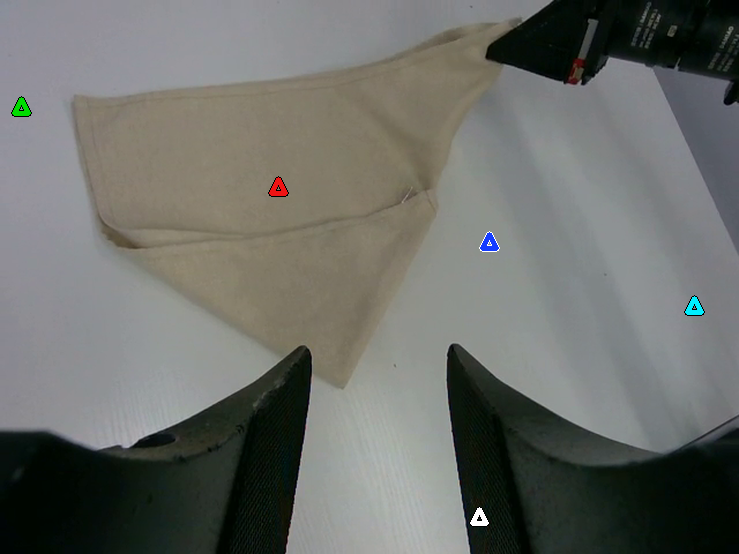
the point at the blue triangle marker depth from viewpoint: 52.1 centimeters
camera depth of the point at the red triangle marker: 45.3 centimeters
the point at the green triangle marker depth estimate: 39.4 centimeters
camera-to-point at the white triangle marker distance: 9.1 centimeters
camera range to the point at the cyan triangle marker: 60.2 centimeters
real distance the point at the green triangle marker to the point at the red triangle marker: 23.1 centimeters
